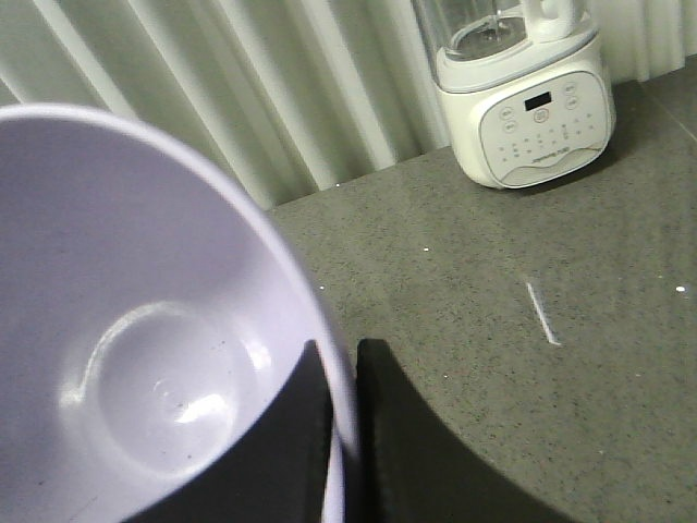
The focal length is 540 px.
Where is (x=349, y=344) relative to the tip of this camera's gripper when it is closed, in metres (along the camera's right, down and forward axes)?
(0.000, 0.093, 0.543)

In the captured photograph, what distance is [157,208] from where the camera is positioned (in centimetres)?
15.9

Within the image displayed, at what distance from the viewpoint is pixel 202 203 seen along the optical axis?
0.489 ft

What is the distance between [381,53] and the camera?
2.805 feet

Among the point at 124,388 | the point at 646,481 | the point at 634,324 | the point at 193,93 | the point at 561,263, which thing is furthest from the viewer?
the point at 193,93

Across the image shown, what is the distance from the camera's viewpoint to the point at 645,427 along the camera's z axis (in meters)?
0.454

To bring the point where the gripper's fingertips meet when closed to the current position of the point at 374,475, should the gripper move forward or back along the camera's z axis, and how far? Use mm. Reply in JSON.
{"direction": "back", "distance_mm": 38}

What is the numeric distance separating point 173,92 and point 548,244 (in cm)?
63.7

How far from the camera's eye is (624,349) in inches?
20.36

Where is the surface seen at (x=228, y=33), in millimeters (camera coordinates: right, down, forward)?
(-184, -324, 833)

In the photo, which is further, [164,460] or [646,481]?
[646,481]

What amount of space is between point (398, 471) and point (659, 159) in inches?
30.21

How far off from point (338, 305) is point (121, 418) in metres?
0.541

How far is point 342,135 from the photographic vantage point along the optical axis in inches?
37.14

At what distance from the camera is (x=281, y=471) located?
7.0 cm

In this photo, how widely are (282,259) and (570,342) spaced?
50.2cm

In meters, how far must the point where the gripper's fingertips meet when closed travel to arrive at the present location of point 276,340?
0.052

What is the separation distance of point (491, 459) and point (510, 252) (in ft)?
0.916

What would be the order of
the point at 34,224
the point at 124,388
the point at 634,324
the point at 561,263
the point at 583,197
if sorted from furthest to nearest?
1. the point at 583,197
2. the point at 561,263
3. the point at 634,324
4. the point at 124,388
5. the point at 34,224

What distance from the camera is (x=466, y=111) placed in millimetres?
679

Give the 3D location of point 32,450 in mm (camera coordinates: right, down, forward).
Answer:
(-100, 65, 173)

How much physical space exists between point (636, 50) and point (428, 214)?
0.372 meters

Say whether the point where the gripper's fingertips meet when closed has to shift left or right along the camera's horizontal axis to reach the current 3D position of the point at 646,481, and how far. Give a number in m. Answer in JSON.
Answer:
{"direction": "right", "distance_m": 0.229}

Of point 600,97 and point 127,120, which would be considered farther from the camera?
point 600,97

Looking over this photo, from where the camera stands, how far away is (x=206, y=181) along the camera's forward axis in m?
0.134

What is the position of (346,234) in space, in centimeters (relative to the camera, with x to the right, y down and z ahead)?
(-0.3, -1.6, 86.3)
